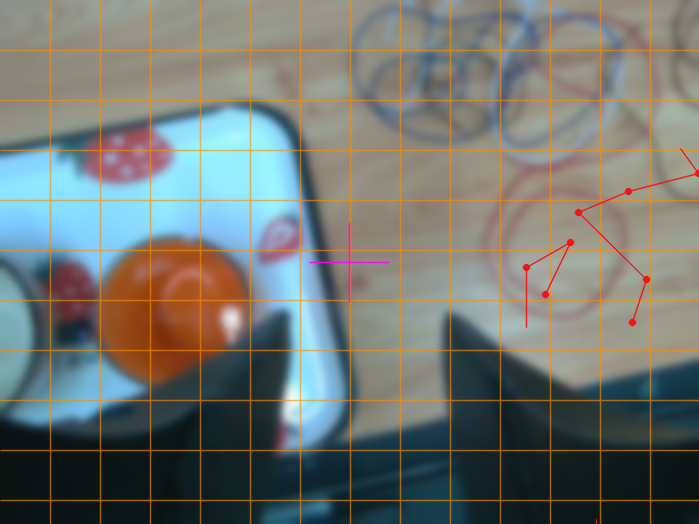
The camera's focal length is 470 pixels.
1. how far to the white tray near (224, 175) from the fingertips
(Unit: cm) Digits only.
26
